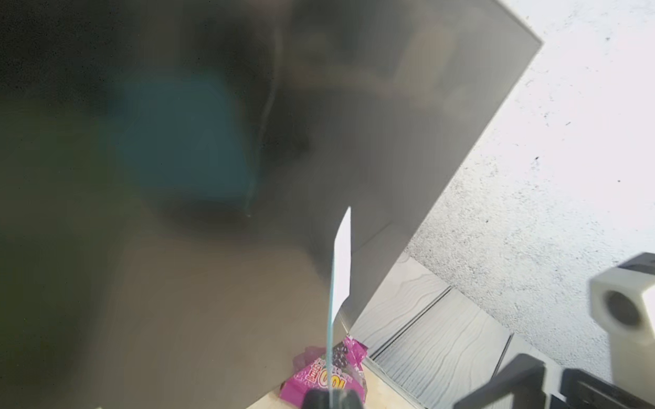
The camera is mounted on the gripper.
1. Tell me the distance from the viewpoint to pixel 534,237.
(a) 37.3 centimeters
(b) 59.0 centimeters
(b)
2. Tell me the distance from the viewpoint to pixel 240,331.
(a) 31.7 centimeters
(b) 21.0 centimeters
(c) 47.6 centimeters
(b)
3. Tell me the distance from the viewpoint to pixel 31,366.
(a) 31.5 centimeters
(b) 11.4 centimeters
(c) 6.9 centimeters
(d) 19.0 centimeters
(b)
